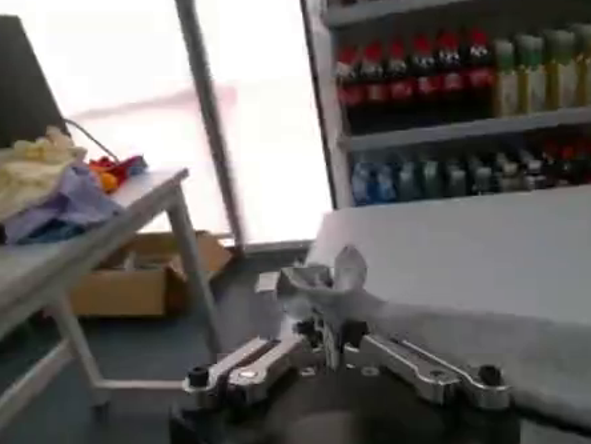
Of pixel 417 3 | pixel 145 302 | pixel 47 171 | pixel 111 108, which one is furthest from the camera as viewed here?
pixel 111 108

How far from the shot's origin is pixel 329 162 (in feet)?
4.165

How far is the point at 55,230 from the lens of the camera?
2.461 feet

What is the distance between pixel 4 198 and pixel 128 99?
4.890 feet

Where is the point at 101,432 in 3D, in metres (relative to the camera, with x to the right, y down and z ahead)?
(-0.581, 0.632, 1.322)

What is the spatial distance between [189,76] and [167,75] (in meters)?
0.115

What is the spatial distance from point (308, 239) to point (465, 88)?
1156 mm

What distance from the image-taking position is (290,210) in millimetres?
2155

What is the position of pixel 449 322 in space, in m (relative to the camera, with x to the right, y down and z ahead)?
(0.123, 0.080, 0.347)

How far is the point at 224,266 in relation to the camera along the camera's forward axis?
2075 mm

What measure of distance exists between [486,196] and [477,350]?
0.993 ft

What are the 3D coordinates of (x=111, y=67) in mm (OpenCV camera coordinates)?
(-872, -731, 2084)

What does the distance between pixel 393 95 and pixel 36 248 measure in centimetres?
98.2

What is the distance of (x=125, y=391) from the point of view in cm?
139.9

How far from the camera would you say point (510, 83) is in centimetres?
118.5

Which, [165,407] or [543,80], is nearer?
[543,80]

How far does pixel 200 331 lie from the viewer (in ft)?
5.818

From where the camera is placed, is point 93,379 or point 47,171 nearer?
point 47,171

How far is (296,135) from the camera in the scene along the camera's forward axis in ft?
6.587

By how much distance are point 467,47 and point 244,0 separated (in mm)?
1050

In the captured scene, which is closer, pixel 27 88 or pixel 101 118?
pixel 27 88

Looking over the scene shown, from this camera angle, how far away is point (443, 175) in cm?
137.3

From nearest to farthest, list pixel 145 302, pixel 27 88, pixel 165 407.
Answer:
pixel 27 88 → pixel 165 407 → pixel 145 302
